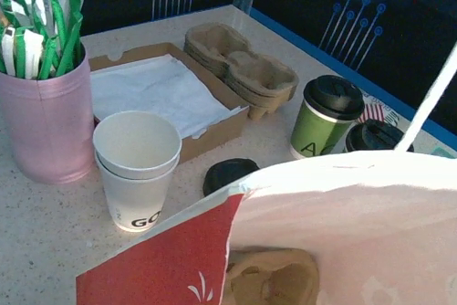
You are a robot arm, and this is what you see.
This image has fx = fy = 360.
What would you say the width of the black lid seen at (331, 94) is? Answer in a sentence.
A gripper closing on the black lid seen at (331, 94) needs an opening of about 8.6 cm.
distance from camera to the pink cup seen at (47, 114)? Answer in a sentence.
The distance between the camera and the pink cup seen at (47, 114) comes out to 37.6 cm.
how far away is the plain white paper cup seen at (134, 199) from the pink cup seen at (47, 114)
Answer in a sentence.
The Euclidean distance from the pink cup seen at (47, 114) to the plain white paper cup seen at (134, 199) measures 13.0 cm.
